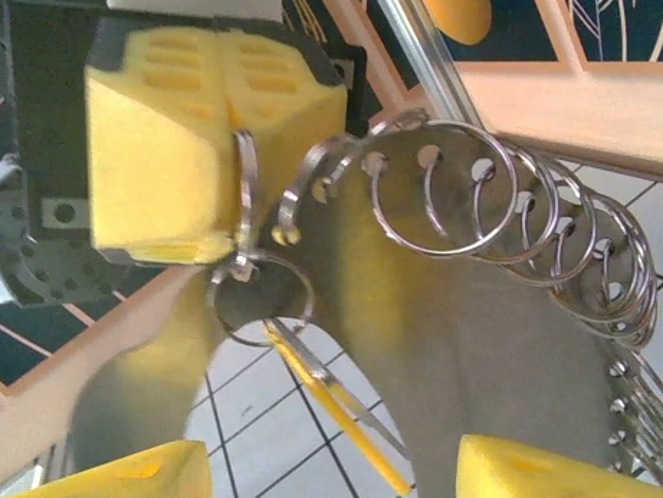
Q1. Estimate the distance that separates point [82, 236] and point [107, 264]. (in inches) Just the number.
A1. 3.5

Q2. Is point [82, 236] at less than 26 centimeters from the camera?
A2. yes

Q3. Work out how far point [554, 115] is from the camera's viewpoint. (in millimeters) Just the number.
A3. 677

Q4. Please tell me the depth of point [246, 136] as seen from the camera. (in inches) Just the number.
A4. 3.6

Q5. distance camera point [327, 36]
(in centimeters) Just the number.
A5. 77.4

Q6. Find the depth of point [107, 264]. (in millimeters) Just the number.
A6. 254

